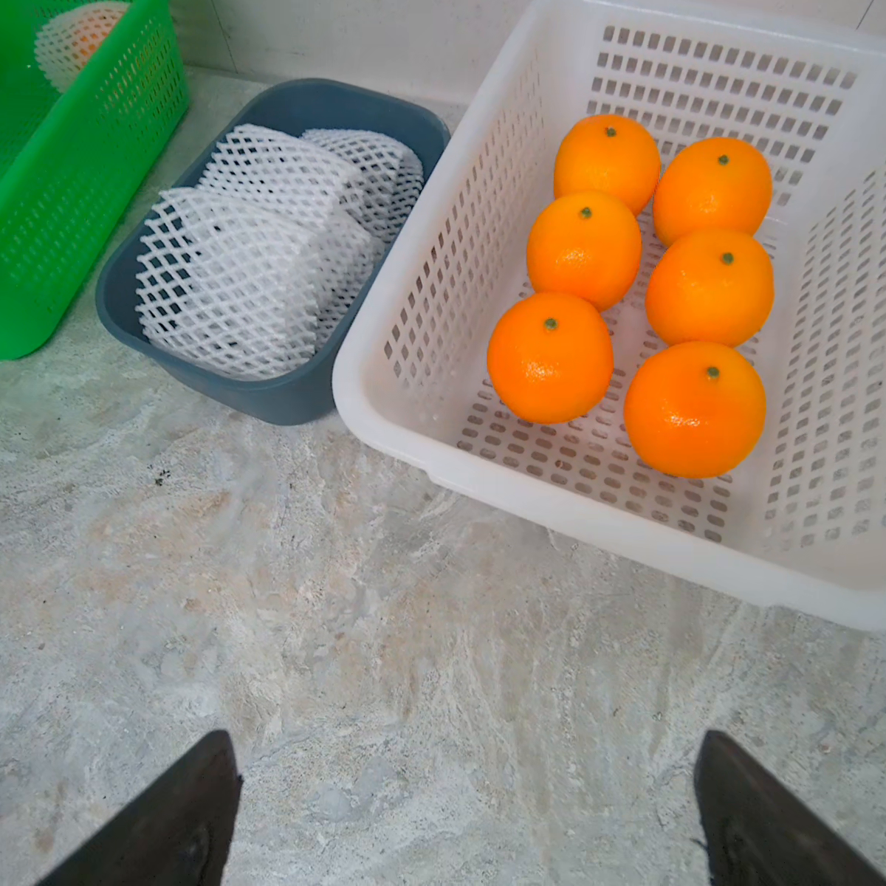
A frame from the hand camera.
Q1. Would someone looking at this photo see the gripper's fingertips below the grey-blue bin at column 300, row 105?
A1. Yep.

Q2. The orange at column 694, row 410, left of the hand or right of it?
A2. Right.

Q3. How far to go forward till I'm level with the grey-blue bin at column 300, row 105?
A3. 0.396 meters.

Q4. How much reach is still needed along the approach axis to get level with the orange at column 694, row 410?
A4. 0.193 meters.

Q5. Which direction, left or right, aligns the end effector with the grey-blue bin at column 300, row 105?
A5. Left.

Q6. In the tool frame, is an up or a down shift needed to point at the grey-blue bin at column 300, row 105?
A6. Up.

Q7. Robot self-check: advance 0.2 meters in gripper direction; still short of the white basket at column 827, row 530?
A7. Nope.

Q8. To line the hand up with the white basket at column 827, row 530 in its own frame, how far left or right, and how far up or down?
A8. 0.180 meters right, 0.047 meters down.

